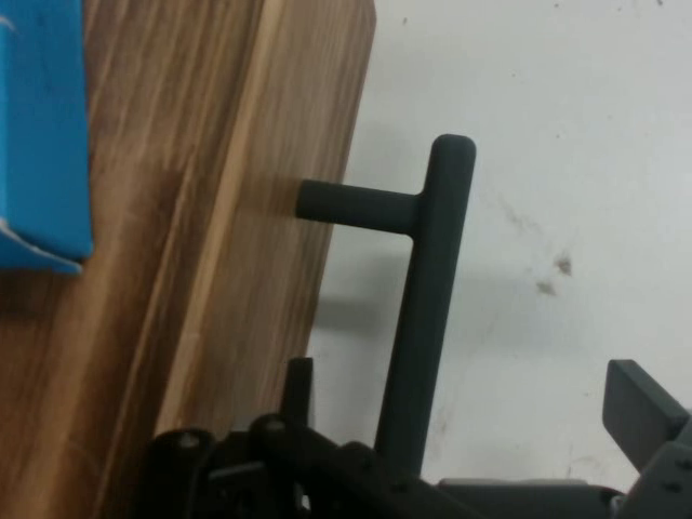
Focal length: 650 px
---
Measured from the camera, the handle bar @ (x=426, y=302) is 20.0 cm away.
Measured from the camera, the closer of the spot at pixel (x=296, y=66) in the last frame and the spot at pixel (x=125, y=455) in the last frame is the spot at pixel (x=125, y=455) in the last frame.
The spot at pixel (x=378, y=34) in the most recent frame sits 30.5 cm from the camera.
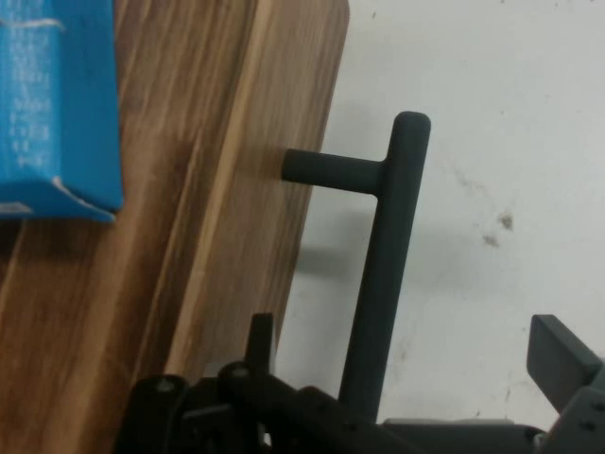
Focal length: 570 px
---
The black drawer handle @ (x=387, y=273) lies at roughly 21.1 cm from the camera.
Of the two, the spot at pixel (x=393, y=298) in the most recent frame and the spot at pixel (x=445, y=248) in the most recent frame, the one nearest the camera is the spot at pixel (x=393, y=298) in the most recent frame.
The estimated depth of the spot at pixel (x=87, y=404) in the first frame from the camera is 14.1 cm.
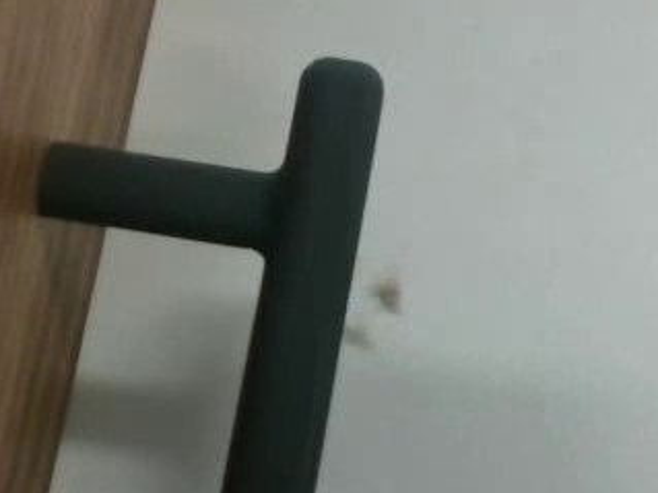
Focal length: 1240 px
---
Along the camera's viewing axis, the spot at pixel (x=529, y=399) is 27.2 cm out.
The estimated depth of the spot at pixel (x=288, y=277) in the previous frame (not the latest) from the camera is 28.2 cm.
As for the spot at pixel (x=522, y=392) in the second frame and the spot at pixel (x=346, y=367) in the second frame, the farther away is the spot at pixel (x=522, y=392) in the second frame.
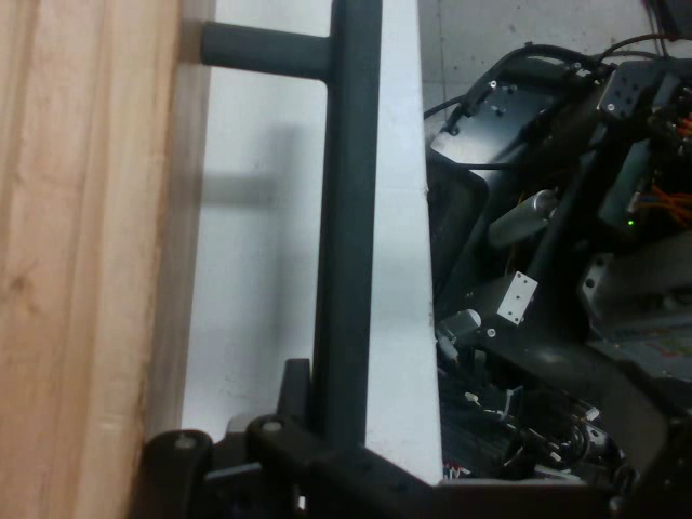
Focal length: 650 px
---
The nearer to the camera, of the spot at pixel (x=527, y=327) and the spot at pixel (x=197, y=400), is the spot at pixel (x=197, y=400).
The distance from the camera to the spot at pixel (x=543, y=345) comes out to 66.0 cm.
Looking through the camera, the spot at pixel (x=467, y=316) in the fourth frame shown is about 60.8 cm away.
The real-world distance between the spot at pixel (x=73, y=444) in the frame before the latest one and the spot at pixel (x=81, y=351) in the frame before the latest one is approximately 2.1 cm.
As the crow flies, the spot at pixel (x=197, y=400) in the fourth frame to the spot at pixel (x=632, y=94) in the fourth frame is 54.4 cm.
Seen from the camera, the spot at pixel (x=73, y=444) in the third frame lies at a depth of 27.0 cm.
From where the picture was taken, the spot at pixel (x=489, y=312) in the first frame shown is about 26.9 cm away.
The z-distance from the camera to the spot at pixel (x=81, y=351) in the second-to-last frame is 27.7 cm.
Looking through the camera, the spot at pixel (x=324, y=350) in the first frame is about 27.6 cm away.
